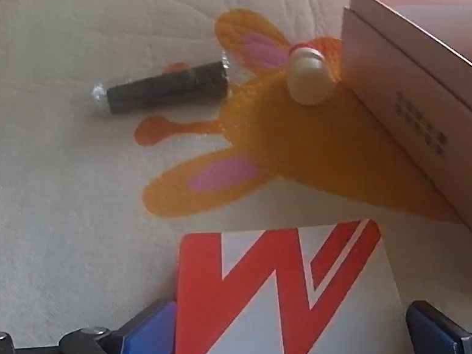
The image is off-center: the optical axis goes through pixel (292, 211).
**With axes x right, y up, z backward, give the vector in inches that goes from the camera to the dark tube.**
(-2.9, 2.7, -10.5)

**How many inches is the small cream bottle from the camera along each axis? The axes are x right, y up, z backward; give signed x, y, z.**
(0.4, 2.9, -10.5)

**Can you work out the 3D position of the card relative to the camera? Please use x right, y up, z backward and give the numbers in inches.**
(0.0, -1.4, -5.3)

